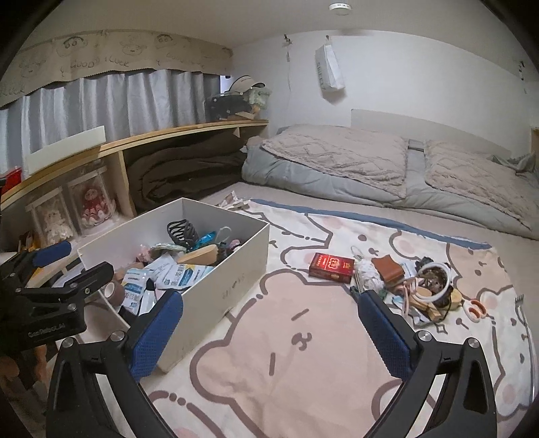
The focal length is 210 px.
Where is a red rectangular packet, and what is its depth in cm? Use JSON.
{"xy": [331, 267], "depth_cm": 39.8}
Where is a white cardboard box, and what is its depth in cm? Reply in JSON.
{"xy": [232, 286], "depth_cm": 33.3}
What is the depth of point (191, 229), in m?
0.460
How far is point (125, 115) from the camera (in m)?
0.713
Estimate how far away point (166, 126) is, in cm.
91.8
